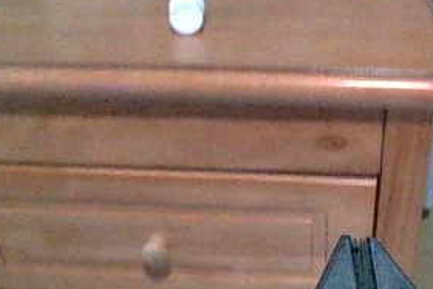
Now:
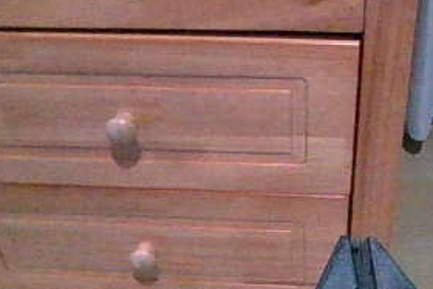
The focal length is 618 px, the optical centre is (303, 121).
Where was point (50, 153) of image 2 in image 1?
[86, 268]
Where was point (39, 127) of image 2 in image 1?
[77, 246]
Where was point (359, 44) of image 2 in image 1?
[376, 183]
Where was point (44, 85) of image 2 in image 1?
[82, 212]
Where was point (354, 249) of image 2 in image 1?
on the gripper
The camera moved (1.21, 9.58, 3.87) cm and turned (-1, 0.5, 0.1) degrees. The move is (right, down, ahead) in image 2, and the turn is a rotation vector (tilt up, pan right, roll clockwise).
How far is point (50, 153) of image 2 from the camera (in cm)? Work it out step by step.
Same point in image 1: (86, 268)
Lens distortion: small
Corrected for the turn = (86, 268) rotated by (1, -0.5, -0.1) degrees = (81, 257)
Disparity in y = 257 − 153 = 104 px
Pixels from centre = 257 − 121 = 136 px
Depth = (focal length × move down − pixels from centre × move ahead) ÷ disparity = (618 × 9.58 − 136 × 3.87) ÷ 104 = (5920.44 − 526.32) ÷ 104 = 5394.12 ÷ 104 = 51.9 cm
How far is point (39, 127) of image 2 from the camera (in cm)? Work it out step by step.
Same point in image 1: (77, 246)
Lens distortion: small
Corrected for the turn = (77, 246) rotated by (1, -0.5, -0.1) degrees = (72, 236)
Disparity in y = 236 − 127 = 109 px
Pixels from centre = 236 − 121 = 115 px
Depth = (focal length × move down − pixels from centre × move ahead) ÷ disparity = (618 × 9.58 − 115 × 3.87) ÷ 109 = (5920.44 − 445.05) ÷ 109 = 5475.39 ÷ 109 = 50.2 cm
